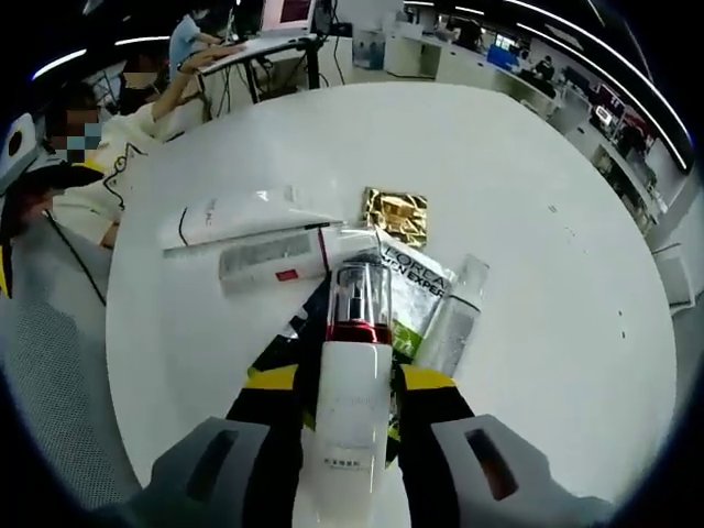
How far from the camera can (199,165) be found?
0.272 meters

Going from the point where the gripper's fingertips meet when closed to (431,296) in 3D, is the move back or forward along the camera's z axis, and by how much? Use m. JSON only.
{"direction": "forward", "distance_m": 0.043}

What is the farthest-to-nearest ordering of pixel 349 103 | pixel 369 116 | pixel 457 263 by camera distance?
pixel 349 103
pixel 369 116
pixel 457 263

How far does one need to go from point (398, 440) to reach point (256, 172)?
302 millimetres

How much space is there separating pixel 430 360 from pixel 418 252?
9.9 centimetres

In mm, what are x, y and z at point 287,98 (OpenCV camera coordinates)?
(-127, -349, 385)

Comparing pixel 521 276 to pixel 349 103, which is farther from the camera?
pixel 349 103

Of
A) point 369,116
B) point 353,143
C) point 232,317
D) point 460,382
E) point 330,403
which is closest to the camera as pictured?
point 330,403

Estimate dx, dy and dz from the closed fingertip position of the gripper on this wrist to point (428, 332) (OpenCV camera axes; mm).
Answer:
(44, -9, 23)

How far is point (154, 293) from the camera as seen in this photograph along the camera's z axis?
0.173m

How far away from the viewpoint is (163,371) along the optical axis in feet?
0.451

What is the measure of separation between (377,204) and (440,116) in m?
0.298

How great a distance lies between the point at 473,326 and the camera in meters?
0.126

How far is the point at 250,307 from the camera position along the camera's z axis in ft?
0.558

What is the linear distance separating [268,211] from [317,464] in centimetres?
19.1

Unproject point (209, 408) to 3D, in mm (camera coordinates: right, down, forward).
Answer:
(-104, 108, 128)

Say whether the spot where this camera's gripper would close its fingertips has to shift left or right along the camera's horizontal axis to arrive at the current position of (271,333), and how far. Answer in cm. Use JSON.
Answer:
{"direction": "left", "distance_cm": 6.8}

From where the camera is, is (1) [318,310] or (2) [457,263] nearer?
(1) [318,310]

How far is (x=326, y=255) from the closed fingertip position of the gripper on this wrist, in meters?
0.075

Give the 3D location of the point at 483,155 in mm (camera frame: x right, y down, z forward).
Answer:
(207, -168, 286)

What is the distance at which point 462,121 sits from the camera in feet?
1.139

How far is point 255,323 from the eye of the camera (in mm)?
163

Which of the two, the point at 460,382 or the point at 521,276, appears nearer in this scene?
the point at 460,382

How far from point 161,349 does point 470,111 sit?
0.650 m

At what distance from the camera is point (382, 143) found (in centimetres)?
28.3

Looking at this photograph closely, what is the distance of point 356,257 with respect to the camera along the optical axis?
0.557 ft

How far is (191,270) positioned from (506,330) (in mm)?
288
